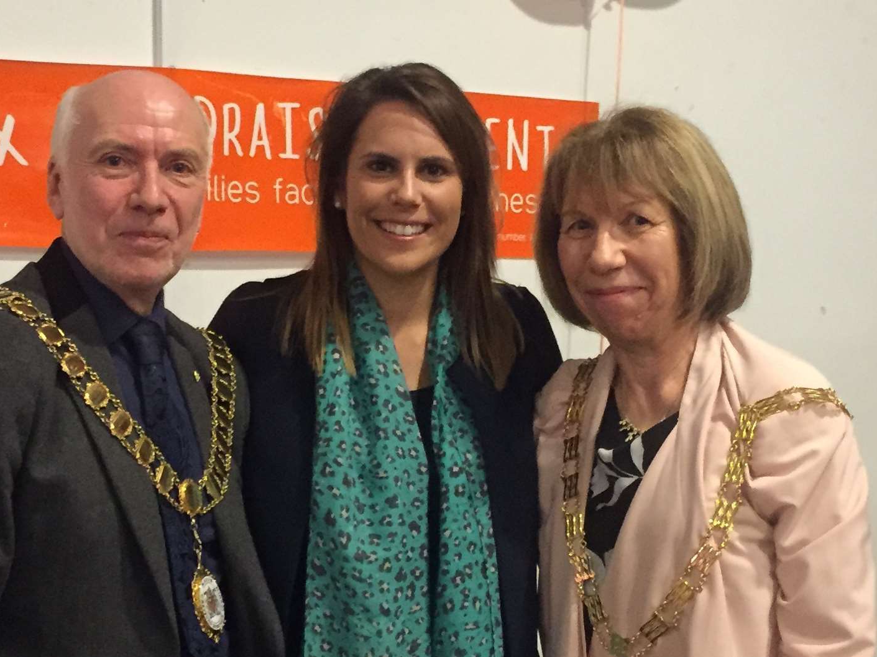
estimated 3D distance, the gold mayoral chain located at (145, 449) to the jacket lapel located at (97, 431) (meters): 0.06
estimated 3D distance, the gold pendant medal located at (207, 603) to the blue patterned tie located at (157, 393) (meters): 0.23
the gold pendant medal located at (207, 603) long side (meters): 0.08
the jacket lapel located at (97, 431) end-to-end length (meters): 0.41
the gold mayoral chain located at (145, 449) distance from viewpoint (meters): 1.34
